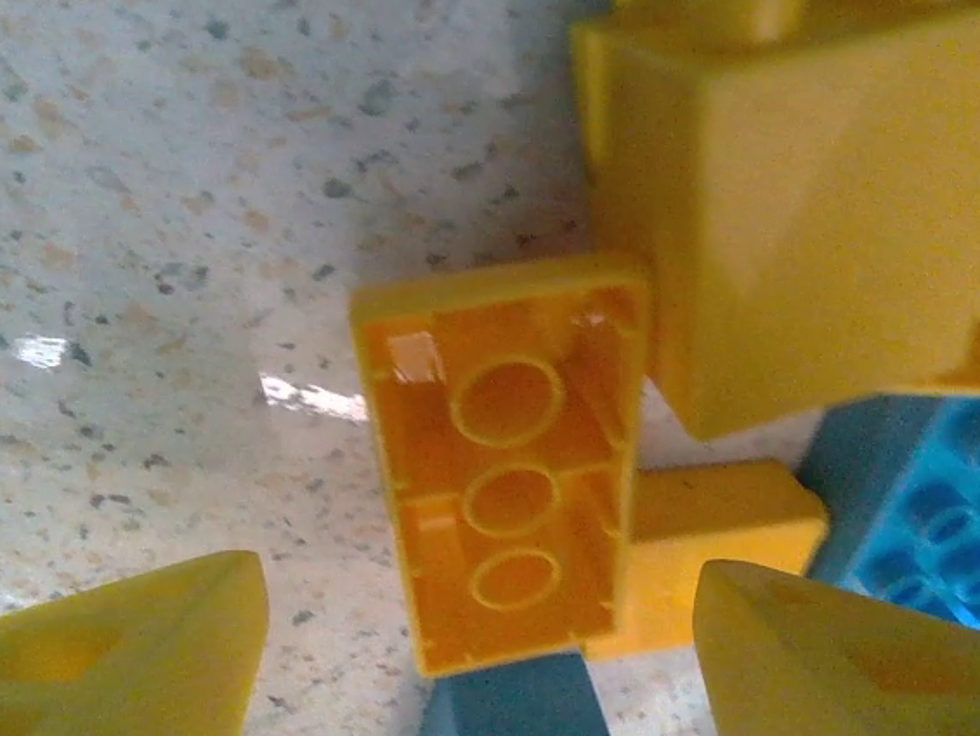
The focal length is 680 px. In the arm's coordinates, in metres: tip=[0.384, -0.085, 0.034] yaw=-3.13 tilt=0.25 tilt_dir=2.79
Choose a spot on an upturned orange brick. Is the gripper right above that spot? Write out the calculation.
Upturned orange brick: at (503, 448)
Spot straight below the gripper: (477, 587)
Gap right in the picture ≈ 0.003 m
Gap up in the picture ≈ 0.025 m
Picture right, in the arm's axes = (cos(yaw), sin(yaw)) = (cos(-3.13), sin(-3.13)) = (-1.000, -0.012)
Picture up, in the arm's axes = (-sin(yaw), cos(yaw)) = (0.012, -1.000)
Move = gap right · picture right + gap up · picture up = 0.003 · (-1.000, -0.012) + 0.025 · (0.012, -1.000) = (-0.003, -0.025) m
New position = tip + move = (0.384, -0.085) + (-0.003, -0.025) = (0.381, -0.110) m
Length of the move = √((-0.003)² + (-0.025)²) = 0.025 m
Lined up (within 0.02 m)? 0.025 ≥ 0.02, so no
